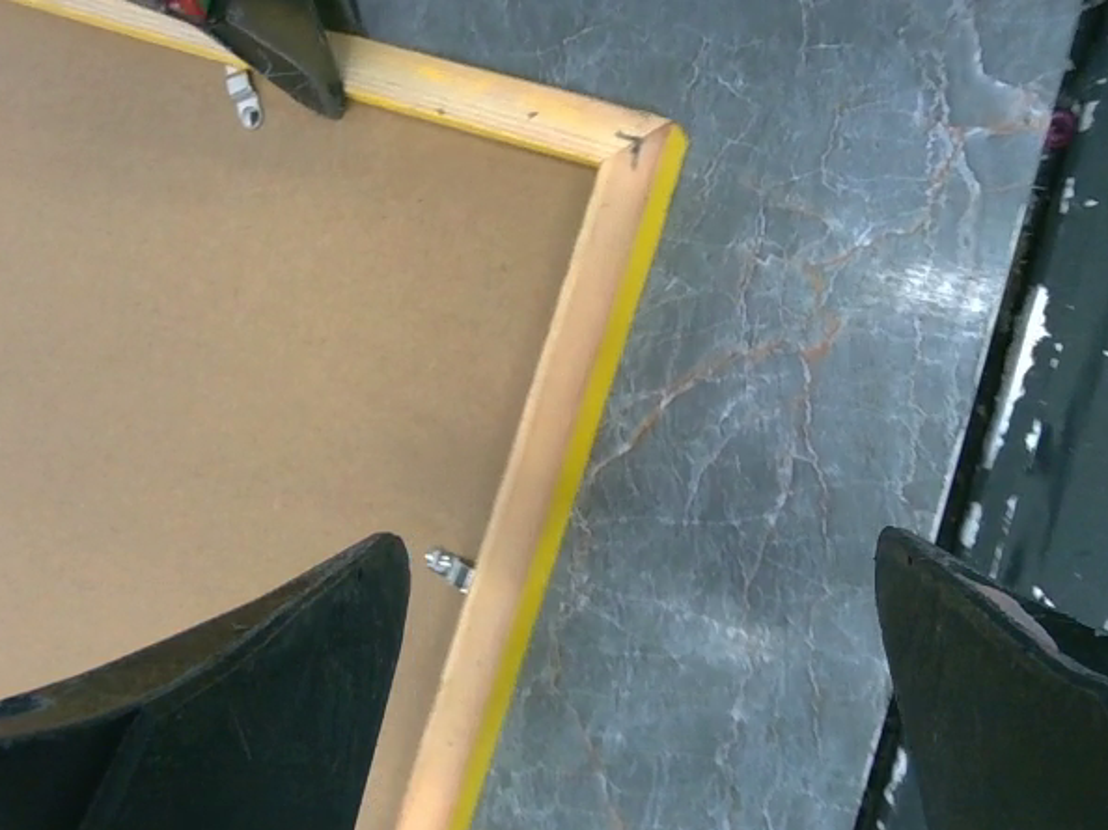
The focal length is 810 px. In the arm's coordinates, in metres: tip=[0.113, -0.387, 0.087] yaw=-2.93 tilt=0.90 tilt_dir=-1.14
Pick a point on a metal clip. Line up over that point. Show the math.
Metal clip: at (249, 103)
Going straight down, the gripper lands at: (713, 515)
Offset right in the image ~ -0.140 m
Offset up in the image ~ 0.125 m
Image right, in the arm's axes = (cos(yaw), sin(yaw)) = (cos(-2.93), sin(-2.93)) = (-0.978, -0.210)
Image up, in the arm's axes = (-sin(yaw), cos(yaw)) = (0.210, -0.978)
Move = offset right * image right + offset up * image up = -0.140 * (-0.978, -0.210) + 0.125 * (0.210, -0.978) = (0.163, -0.093) m
Target = tip + move = (0.113, -0.387) + (0.163, -0.093) = (0.276, -0.480) m
Distance to move = sqrt(0.163**2 + (-0.093)**2) = 0.188 m
Lined up to begin with (within 0.02 m)? 0.188 >= 0.02, so no
